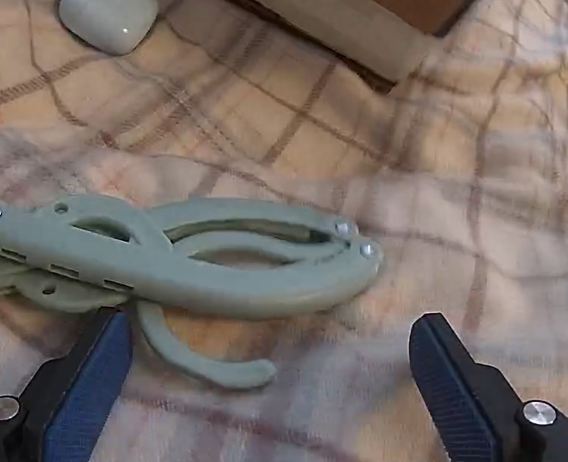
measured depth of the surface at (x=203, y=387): 10.8 centimeters
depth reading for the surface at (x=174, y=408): 10.0 centimeters
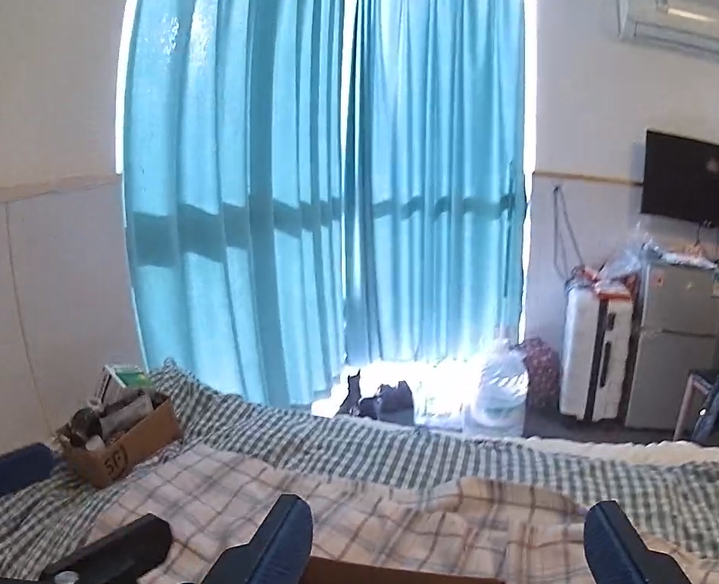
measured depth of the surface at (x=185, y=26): 116.1 centimeters
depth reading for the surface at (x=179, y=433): 83.1 centimeters
